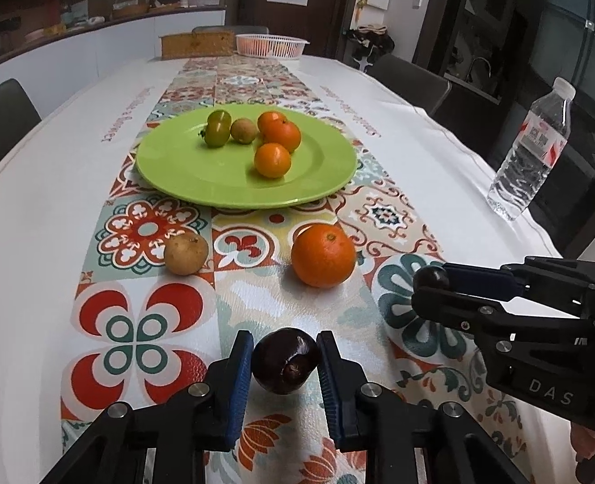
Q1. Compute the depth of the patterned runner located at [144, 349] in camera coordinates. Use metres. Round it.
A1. About 0.12 metres.

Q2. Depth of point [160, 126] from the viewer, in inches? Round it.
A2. Roughly 10 inches.

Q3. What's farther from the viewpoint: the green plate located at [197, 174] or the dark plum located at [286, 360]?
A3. Probably the green plate.

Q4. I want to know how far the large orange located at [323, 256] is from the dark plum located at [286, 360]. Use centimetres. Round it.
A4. It's about 7 centimetres.

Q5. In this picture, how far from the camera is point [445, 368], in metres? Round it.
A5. It's about 0.14 metres away.

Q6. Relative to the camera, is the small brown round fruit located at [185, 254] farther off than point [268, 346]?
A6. yes

